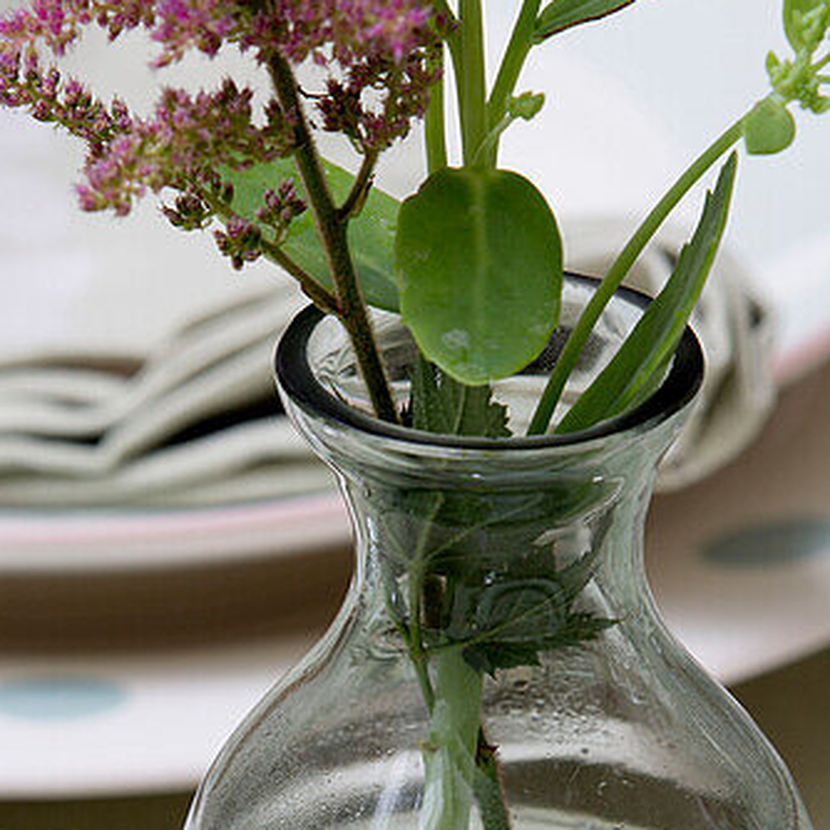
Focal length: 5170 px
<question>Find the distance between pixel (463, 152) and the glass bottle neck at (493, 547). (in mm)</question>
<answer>about 43 mm</answer>
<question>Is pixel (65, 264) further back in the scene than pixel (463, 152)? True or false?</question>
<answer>true</answer>
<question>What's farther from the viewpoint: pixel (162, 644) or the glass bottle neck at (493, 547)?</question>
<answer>pixel (162, 644)</answer>
